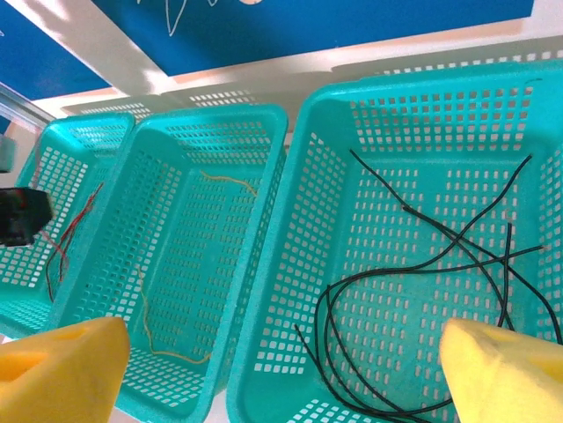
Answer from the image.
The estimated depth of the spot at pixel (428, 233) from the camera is 37.1cm.
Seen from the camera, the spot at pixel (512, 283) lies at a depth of 32.0cm.
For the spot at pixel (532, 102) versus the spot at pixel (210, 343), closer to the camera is the spot at pixel (532, 102).
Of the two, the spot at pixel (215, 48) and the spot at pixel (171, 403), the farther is the spot at pixel (215, 48).
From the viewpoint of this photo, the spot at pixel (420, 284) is 35.7cm away.
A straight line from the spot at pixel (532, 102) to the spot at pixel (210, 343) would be 43.0cm long.
